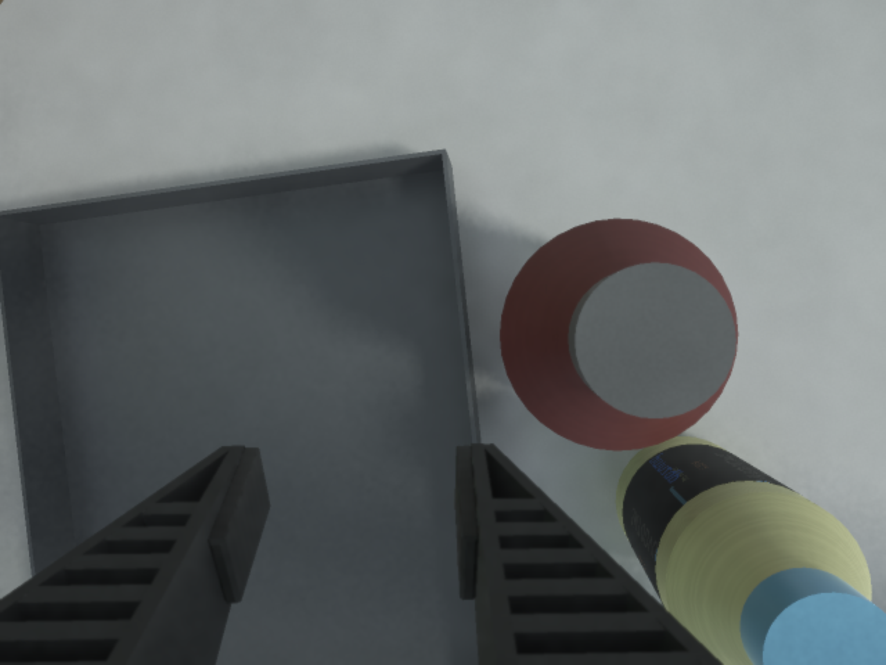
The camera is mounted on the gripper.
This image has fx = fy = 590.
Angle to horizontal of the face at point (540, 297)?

around 57°

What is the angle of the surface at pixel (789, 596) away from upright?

around 1°

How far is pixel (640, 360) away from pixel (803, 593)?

around 3 inches

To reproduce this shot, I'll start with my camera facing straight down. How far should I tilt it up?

around 6°

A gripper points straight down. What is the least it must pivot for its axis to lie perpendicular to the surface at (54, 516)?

around 90°

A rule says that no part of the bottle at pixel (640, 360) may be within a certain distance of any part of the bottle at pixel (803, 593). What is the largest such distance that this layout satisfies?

around 1 inch

